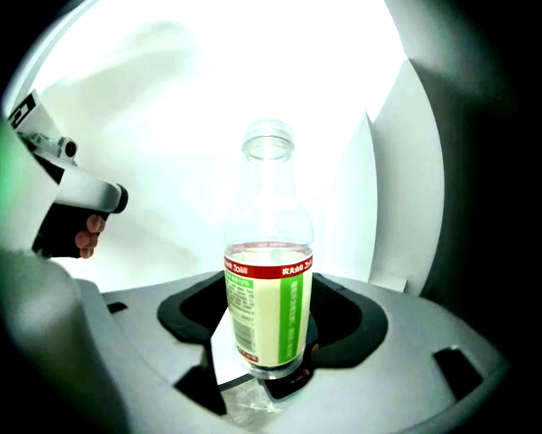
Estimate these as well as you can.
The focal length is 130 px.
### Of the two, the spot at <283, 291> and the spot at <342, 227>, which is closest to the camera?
Between the spot at <283, 291> and the spot at <342, 227>, the one closer to the camera is the spot at <283, 291>.

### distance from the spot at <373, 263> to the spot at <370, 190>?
A string stretched from the spot at <373, 263> to the spot at <370, 190> would measure 205 mm.

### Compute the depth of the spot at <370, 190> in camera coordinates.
The range from the camera to the spot at <370, 190> is 268 mm.

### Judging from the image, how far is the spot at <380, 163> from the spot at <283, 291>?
In the real scene, the spot at <380, 163> and the spot at <283, 291> are separated by 409 mm, point to point.

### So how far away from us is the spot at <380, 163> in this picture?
The spot at <380, 163> lies at roughly 277 mm from the camera.

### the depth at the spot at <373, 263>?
The distance from the camera to the spot at <373, 263> is 290 mm.

